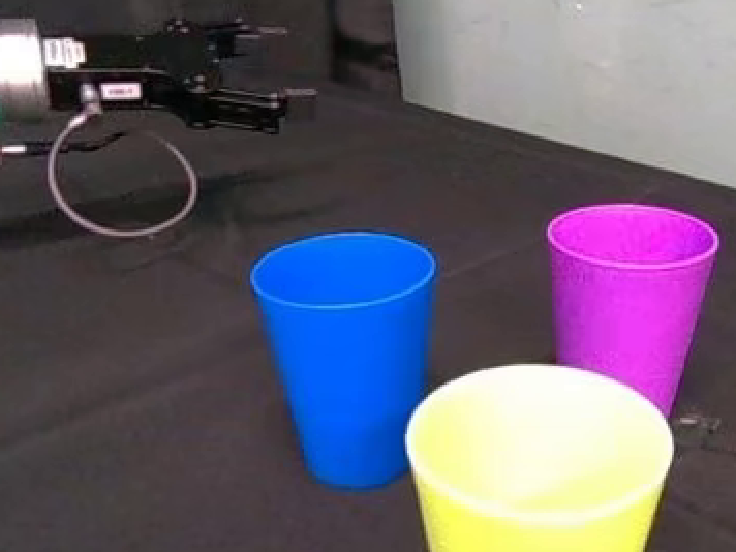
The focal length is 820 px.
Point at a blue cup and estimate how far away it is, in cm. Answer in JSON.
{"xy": [350, 377], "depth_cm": 27.4}
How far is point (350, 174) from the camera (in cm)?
63.7
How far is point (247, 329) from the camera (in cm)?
41.9
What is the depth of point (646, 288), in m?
0.28
